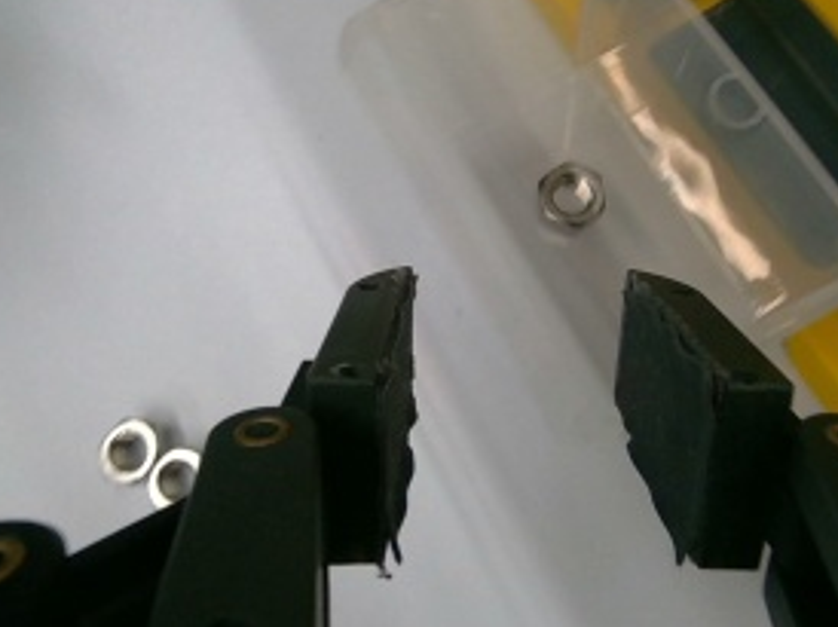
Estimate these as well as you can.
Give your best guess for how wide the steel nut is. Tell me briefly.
Something like 2.4 centimetres.
